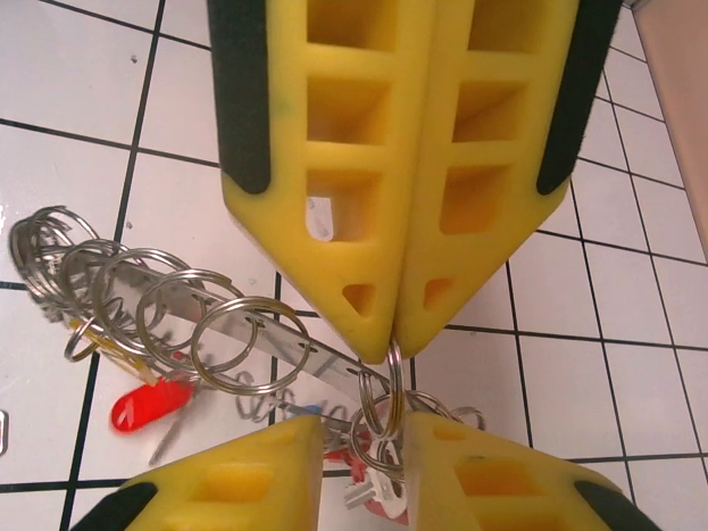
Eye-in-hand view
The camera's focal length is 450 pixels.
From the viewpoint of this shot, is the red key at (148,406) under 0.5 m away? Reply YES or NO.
YES
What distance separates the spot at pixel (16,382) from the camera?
Approximately 0.226 m
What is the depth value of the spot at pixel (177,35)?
Approximately 0.334 m
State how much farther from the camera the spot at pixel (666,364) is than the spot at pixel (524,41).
Approximately 0.366 m
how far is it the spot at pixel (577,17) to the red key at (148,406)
Approximately 0.250 m
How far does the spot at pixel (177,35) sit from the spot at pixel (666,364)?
Approximately 0.517 m
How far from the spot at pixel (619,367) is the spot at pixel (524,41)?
Approximately 0.422 m
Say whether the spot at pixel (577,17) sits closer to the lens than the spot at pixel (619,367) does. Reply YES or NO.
YES
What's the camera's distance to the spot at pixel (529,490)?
Approximately 0.064 m
